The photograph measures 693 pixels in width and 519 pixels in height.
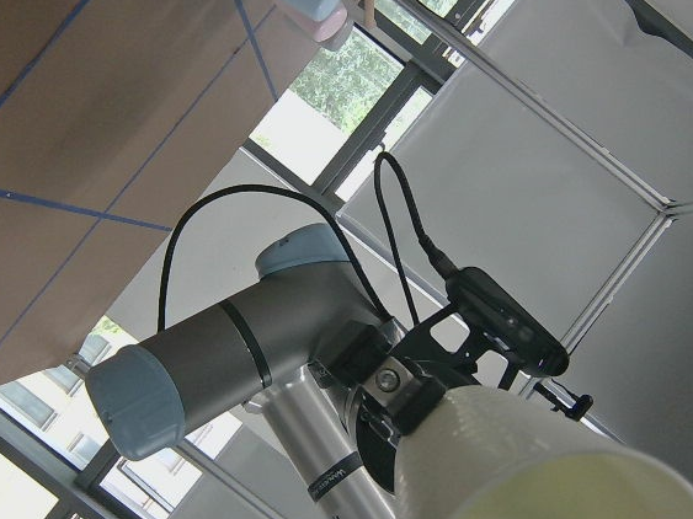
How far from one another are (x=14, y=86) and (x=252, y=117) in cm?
76.2

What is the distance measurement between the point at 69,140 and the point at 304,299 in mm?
445

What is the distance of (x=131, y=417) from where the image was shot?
406mm

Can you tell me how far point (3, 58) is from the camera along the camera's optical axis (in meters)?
0.540

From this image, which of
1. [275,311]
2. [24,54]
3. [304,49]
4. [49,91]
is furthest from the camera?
[304,49]

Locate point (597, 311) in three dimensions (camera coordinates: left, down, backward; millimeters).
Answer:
(-617, 129, -1392)

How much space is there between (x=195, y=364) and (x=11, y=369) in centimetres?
86.5

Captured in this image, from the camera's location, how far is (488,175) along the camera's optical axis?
2.547 meters

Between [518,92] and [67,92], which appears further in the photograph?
[518,92]

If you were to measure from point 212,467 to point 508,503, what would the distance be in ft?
4.647

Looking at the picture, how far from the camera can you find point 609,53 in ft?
8.624

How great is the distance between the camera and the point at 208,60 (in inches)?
36.06

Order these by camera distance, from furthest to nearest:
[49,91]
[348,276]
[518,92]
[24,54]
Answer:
[518,92] > [49,91] > [24,54] > [348,276]

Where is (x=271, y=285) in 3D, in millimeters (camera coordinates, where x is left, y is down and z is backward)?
(64, 23, -490)

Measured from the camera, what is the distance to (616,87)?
8.572 ft

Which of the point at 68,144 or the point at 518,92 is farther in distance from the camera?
the point at 518,92

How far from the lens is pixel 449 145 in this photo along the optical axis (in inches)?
100.94

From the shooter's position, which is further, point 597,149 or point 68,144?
point 597,149

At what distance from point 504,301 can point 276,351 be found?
0.189m

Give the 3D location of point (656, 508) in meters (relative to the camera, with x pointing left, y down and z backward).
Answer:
(-0.091, 0.073, -0.165)

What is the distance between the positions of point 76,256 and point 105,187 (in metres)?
0.166

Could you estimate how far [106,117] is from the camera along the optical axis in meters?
0.771

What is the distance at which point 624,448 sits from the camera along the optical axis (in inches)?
6.09
